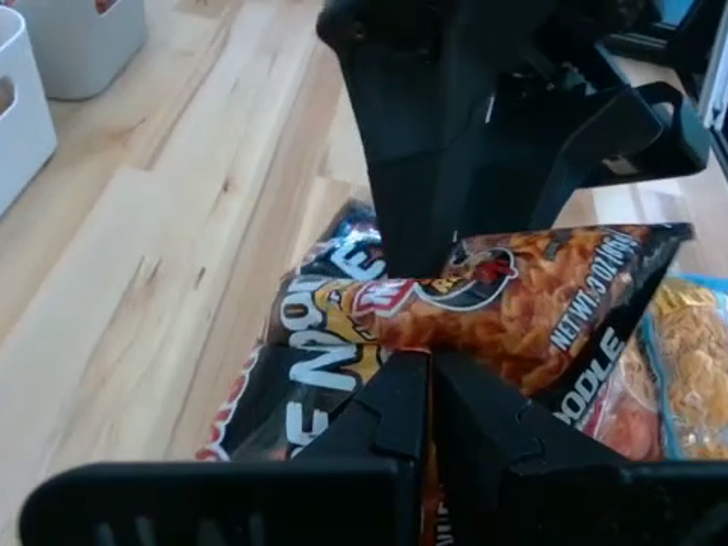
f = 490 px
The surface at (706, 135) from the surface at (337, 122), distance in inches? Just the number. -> 11.7
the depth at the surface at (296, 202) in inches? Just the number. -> 13.9
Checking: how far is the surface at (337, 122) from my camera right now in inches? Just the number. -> 16.5
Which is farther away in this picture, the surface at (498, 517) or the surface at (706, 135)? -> surface at (706, 135)
